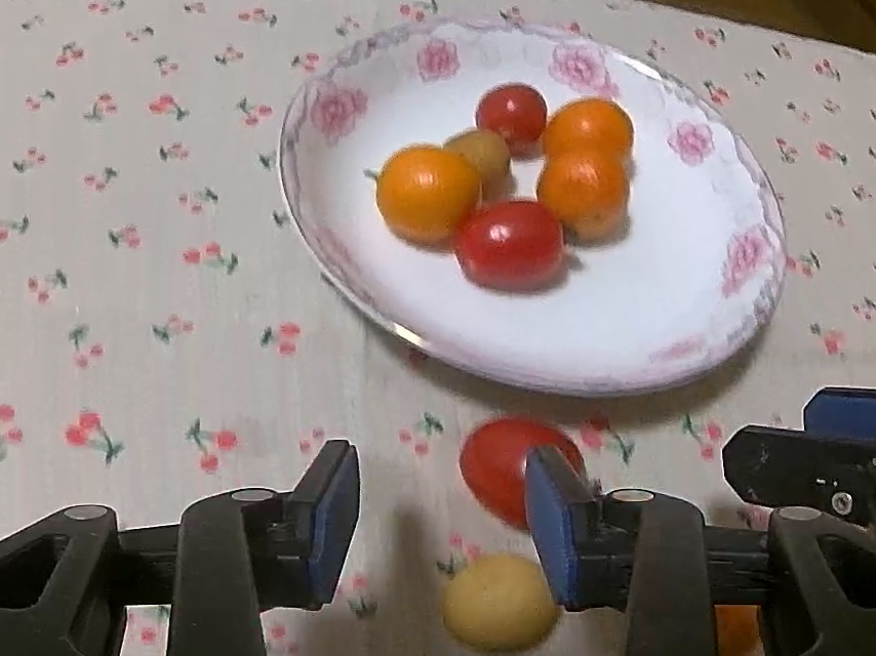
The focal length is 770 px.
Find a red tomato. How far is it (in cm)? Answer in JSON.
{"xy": [491, 455], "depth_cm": 21.1}
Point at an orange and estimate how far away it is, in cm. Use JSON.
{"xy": [429, 188], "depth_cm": 25.8}
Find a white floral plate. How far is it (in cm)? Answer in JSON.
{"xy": [651, 308], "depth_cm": 27.5}
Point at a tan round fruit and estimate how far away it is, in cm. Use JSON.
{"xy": [498, 604], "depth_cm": 18.6}
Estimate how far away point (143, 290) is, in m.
0.248
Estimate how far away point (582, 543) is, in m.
0.106
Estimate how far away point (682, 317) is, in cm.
26.7
